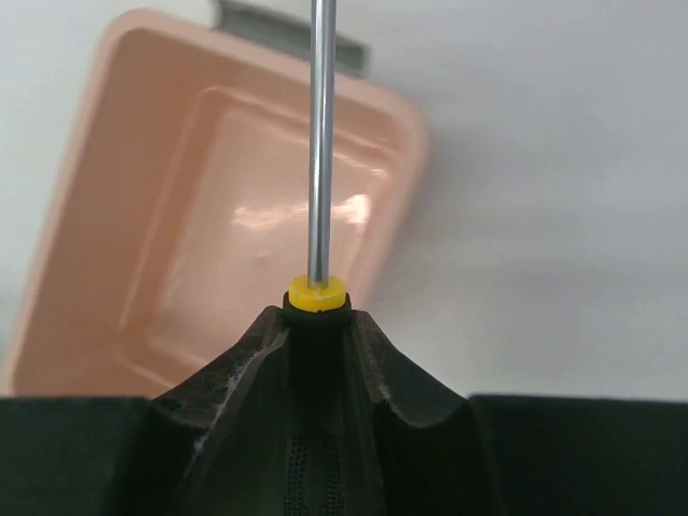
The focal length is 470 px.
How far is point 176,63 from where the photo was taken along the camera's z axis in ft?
1.05

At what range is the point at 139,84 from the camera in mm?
308

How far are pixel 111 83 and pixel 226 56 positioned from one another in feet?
0.27

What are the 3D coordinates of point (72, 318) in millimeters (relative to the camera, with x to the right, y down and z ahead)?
(-208, 47, 345)

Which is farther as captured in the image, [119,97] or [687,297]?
[687,297]

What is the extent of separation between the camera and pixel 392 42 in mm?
391

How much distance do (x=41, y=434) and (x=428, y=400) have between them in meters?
0.06

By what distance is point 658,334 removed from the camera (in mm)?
377

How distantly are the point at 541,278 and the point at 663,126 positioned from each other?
14.8cm

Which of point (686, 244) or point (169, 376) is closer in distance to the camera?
point (686, 244)

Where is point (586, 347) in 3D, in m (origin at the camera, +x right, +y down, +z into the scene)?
(0.198, 0.074, 0.386)

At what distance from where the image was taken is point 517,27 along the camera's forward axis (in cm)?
37.5

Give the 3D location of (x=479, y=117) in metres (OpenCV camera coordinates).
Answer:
(0.112, -0.116, 0.385)

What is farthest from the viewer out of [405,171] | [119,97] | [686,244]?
[686,244]

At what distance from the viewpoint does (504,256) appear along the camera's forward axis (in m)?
0.39

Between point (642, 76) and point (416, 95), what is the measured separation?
172mm

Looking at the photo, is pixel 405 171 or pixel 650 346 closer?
pixel 405 171

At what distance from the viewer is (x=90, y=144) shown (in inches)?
11.59

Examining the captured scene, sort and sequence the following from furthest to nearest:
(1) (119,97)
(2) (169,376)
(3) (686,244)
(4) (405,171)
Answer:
(2) (169,376) → (3) (686,244) → (1) (119,97) → (4) (405,171)

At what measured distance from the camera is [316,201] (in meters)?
0.13

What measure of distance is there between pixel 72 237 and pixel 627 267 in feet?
1.38

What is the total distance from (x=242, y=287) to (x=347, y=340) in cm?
32.8

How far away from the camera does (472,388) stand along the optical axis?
15.89 inches
